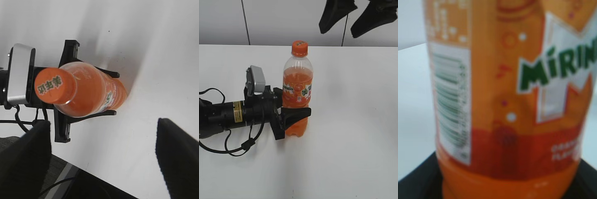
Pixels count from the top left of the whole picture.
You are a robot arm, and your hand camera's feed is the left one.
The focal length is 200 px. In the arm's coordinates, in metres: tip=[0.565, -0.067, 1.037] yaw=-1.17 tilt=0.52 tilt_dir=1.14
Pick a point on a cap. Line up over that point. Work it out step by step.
Cap: pixel (55, 86)
Going straight down, the gripper lands at: (154, 98)
Gap right in the image ≈ -0.057 m
Gap up in the image ≈ 0.027 m
Image right, in the arm's axes = (cos(yaw), sin(yaw)) = (cos(-1.17), sin(-1.17)) = (0.390, -0.921)
Image up, in the arm's axes = (-sin(yaw), cos(yaw)) = (0.921, 0.390)
Move = gap right × image right + gap up × image up = -0.057 × (0.390, -0.921) + 0.027 × (0.921, 0.390) = (0.003, 0.063) m
New position = tip + move = (0.565, -0.067) + (0.003, 0.063) = (0.568, -0.004) m
Length of the move = √(0.003² + 0.063²) = 0.063 m
Lined up to begin with (within 0.02 m)? 0.063 ≥ 0.02, so no
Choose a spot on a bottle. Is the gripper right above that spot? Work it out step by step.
Bottle: pixel (101, 93)
Going straight down, the gripper lands at: (154, 98)
Gap right in the image ≈ -0.039 m
Gap up in the image ≈ 0.018 m
Image right, in the arm's axes = (cos(yaw), sin(yaw)) = (cos(-1.17), sin(-1.17)) = (0.390, -0.921)
Image up, in the arm's axes = (-sin(yaw), cos(yaw)) = (0.921, 0.390)
Move = gap right × image right + gap up × image up = -0.039 × (0.390, -0.921) + 0.018 × (0.921, 0.390) = (0.001, 0.043) m
New position = tip + move = (0.565, -0.067) + (0.001, 0.043) = (0.566, -0.024) m
Length of the move = √(0.001² + 0.043²) = 0.043 m
Lined up (within 0.02 m)? 0.043 ≥ 0.02, so no
